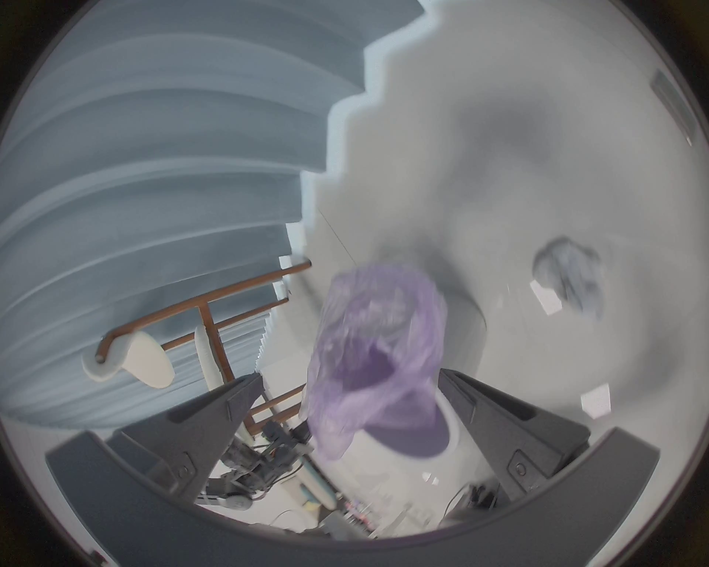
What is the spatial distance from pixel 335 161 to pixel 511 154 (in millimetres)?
417

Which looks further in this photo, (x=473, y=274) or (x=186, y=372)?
(x=186, y=372)

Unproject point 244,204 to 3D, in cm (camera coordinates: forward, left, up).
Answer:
(44.6, 29.1, 21.2)

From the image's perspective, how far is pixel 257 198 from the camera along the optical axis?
1.527ft

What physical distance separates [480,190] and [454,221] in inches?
2.82

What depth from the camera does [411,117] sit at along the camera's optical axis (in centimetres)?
29.0

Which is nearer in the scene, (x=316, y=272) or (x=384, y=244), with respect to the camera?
(x=384, y=244)

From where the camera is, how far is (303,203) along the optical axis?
24.77 inches

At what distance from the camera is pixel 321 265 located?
0.66 m

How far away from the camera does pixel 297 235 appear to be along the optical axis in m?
0.72

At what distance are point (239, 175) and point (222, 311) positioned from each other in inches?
24.22

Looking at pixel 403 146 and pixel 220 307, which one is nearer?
pixel 403 146

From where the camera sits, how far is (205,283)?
2.042 ft

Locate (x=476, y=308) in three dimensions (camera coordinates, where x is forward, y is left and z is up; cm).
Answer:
(32.1, -23.1, -4.6)

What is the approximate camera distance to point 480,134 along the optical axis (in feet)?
0.74

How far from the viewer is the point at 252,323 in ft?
3.61

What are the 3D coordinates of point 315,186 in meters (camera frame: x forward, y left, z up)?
(0.559, 0.122, 0.309)

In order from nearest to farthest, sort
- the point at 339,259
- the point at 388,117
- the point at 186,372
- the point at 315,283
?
1. the point at 388,117
2. the point at 339,259
3. the point at 315,283
4. the point at 186,372

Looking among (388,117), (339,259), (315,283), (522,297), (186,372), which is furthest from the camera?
(186,372)

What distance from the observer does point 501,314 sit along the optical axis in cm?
28.7

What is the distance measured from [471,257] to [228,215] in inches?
22.19

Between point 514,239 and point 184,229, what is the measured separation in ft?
2.21

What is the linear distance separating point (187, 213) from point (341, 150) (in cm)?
41.6
